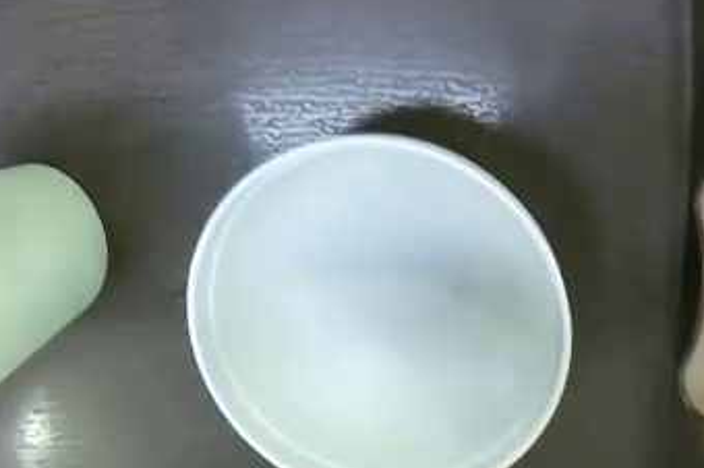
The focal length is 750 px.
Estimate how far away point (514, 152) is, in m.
0.24
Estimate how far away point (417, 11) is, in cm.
22.8
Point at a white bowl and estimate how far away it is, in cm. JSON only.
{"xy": [379, 315], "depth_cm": 26.4}
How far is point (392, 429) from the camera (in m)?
0.25
